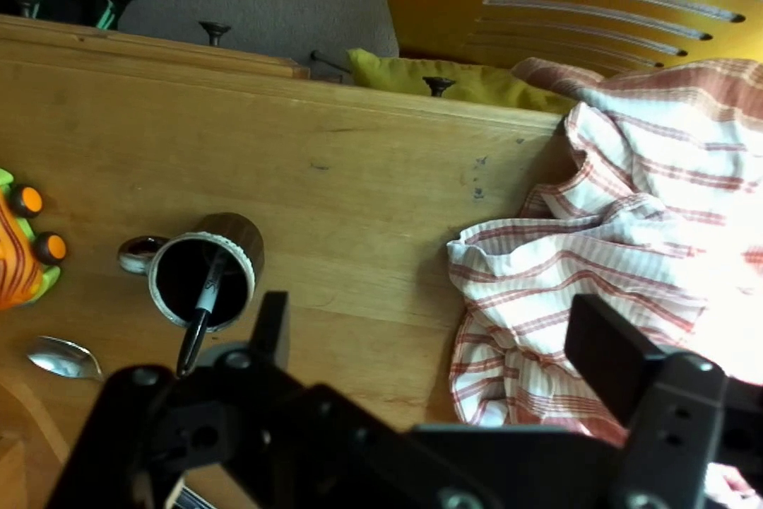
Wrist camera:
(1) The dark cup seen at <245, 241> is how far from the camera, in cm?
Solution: The depth is 38.2 cm.
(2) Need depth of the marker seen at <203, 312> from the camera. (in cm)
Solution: The depth is 37.1 cm.
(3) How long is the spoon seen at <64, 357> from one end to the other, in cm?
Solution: around 6.4 cm
